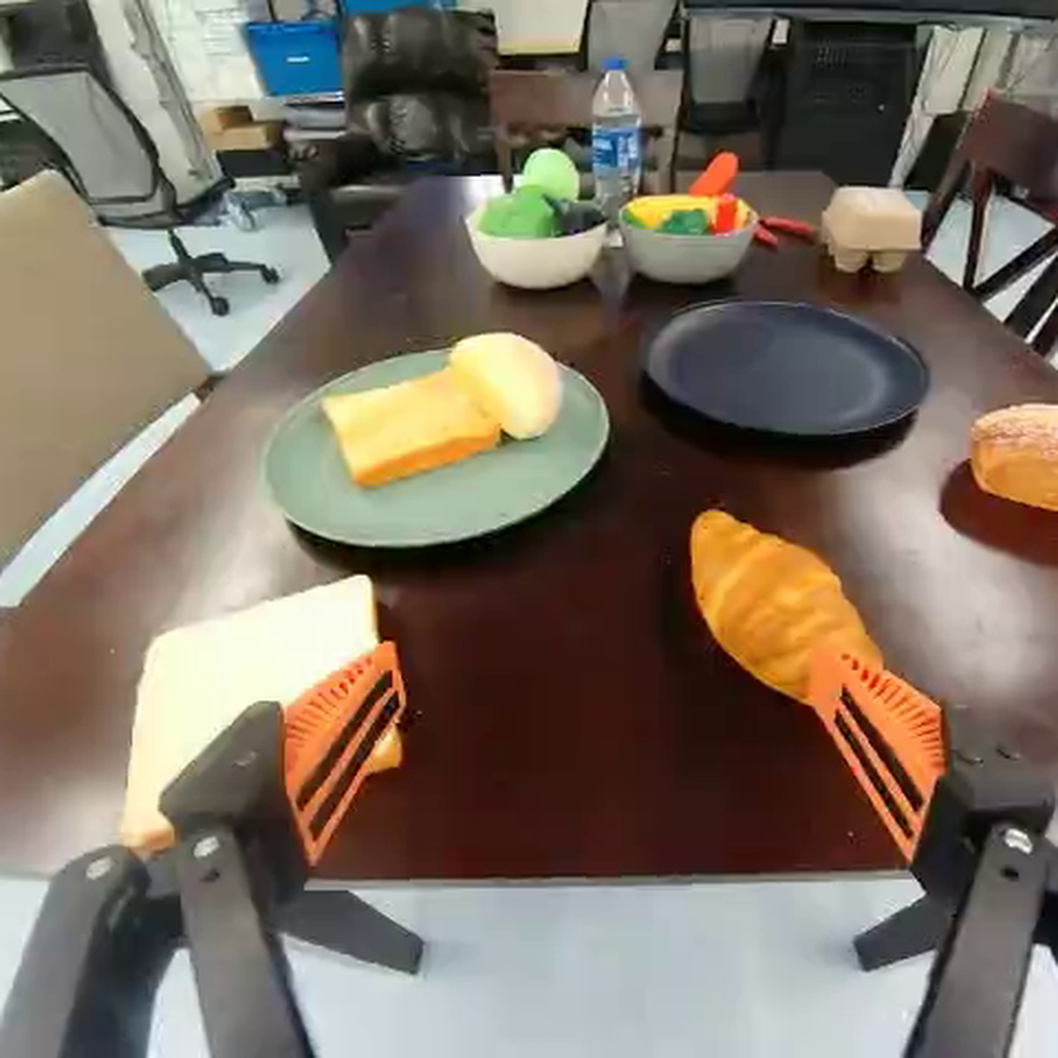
From the croissant to the dark wooden table it is 13.4 centimetres.
The photo places the green plate at x=400, y=516 at a depth of 35.5 centimetres.
Of the pair the pale roll and the dark empty plate at x=785, y=366, the one farther out is the dark empty plate.
The dark empty plate at x=785, y=366 lies at a distance from the green plate at x=400, y=516 of about 37.3 centimetres.
Looking at the small carton and the croissant, the one further back is the small carton.
The depth at the dark wooden table is 24.5 centimetres.
